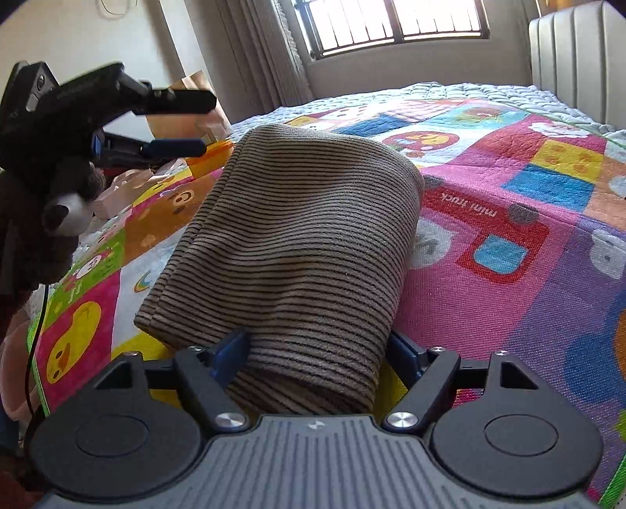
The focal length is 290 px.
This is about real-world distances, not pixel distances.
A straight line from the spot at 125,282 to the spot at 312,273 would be 312 mm long.
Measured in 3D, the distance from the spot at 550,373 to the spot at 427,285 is 102 mm.
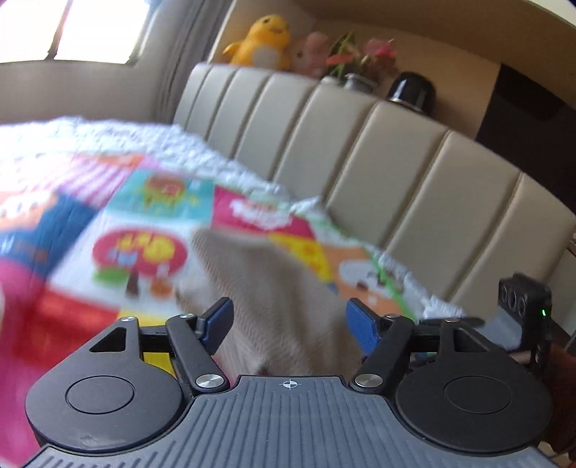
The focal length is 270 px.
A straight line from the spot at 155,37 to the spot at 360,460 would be 2170 mm long.
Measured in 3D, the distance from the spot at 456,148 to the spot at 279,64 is 973 mm.
